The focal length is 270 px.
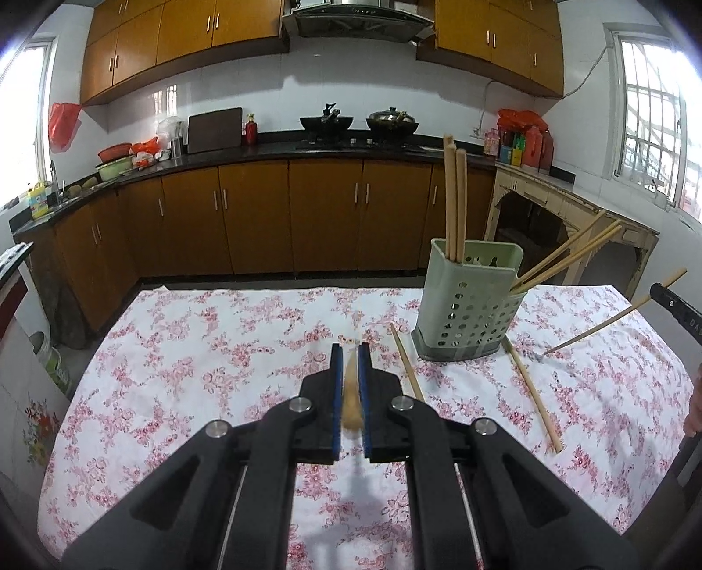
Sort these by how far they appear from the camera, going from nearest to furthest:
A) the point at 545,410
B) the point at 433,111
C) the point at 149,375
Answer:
the point at 545,410 < the point at 149,375 < the point at 433,111

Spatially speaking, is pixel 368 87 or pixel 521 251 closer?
pixel 521 251

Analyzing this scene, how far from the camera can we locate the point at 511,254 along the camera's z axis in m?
0.31

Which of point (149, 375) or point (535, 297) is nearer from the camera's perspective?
point (149, 375)

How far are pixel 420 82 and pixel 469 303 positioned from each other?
1.92m

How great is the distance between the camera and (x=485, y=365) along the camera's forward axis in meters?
0.32

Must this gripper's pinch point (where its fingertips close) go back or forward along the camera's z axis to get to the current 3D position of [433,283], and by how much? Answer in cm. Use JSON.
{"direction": "forward", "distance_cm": 16.7}

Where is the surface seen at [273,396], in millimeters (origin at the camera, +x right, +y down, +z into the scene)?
(-86, 123, 275)

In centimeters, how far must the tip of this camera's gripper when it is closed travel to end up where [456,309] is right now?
19.3

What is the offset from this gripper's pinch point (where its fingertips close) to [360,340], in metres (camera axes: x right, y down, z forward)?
(0.014, 0.039, 0.226)

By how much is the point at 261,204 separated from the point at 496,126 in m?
1.87

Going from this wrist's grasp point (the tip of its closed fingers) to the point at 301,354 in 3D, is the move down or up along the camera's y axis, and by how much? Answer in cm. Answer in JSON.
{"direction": "down", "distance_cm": 5.1}

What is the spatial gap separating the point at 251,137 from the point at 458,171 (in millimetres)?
1800

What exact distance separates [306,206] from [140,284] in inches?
51.34

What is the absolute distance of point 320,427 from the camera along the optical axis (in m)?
0.07

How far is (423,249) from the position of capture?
1.59 m

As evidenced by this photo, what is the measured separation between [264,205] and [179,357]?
1.18 m

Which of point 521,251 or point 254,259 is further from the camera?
point 254,259

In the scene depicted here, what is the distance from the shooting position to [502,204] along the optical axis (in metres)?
1.36

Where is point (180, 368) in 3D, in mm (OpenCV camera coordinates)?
(-219, 106, 287)

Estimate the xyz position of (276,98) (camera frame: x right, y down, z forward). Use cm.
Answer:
(-50.4, -127.2, 145.8)

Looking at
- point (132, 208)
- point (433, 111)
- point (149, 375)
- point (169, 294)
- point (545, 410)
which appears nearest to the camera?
point (545, 410)

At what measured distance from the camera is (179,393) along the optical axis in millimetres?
256

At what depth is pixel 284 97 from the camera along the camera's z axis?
4.791 feet

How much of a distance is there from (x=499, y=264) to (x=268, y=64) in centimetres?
193.7

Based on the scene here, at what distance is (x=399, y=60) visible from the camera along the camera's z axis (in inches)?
53.83

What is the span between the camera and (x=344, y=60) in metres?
1.35
